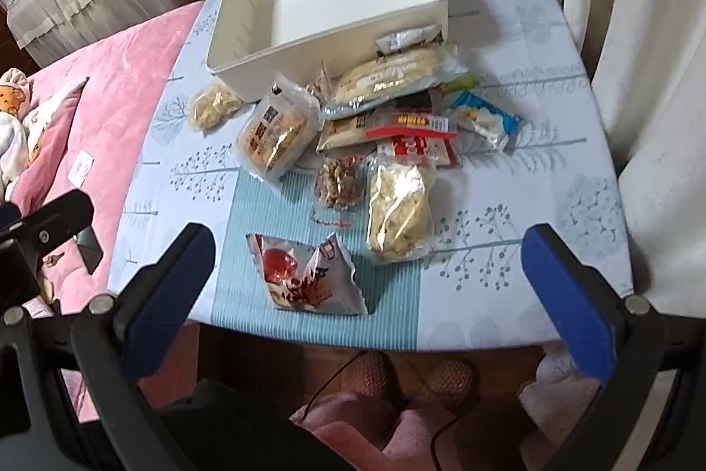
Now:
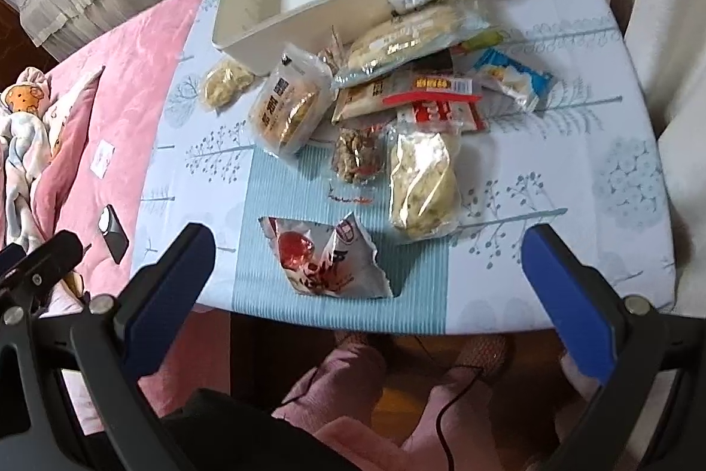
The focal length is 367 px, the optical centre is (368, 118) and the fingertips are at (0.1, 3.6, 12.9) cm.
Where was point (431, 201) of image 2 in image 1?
[406, 227]
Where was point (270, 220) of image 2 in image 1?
[256, 237]
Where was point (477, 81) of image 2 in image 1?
[453, 120]
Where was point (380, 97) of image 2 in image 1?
[363, 130]
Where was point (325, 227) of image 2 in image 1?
[307, 247]
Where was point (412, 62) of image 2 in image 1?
[394, 100]
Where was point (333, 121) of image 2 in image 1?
[317, 150]
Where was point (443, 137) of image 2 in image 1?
[420, 170]
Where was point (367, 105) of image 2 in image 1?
[351, 137]
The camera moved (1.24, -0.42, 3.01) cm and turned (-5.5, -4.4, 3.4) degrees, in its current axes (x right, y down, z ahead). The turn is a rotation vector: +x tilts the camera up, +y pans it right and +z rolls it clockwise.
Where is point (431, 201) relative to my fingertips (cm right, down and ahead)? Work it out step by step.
Match in image 1: (406, 227)
Lens distortion: too large to triangulate
Depth by eye ≈ 29.6 cm
Right of the camera ≈ 5.2 cm
Down from the camera ≈ 6.9 cm
From the fingertips = (right, down, depth) − fingertips = (5.2, 6.9, 29.6) − (0.1, 3.6, 12.9) = (5.1, 3.3, 16.7) cm
If I closed now, would that point be between the fingertips? no
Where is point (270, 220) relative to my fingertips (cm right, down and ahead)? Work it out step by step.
Match in image 1: (256, 237)
Lens distortion: too large to triangulate
Depth by eye ≈ 30.0 cm
Right of the camera ≈ -8.5 cm
Down from the camera ≈ 8.8 cm
From the fingertips = (right, down, depth) − fingertips = (-8.5, 8.8, 30.0) − (0.1, 3.6, 12.9) = (-8.6, 5.2, 17.1) cm
If I closed now, would that point be between the fingertips? no
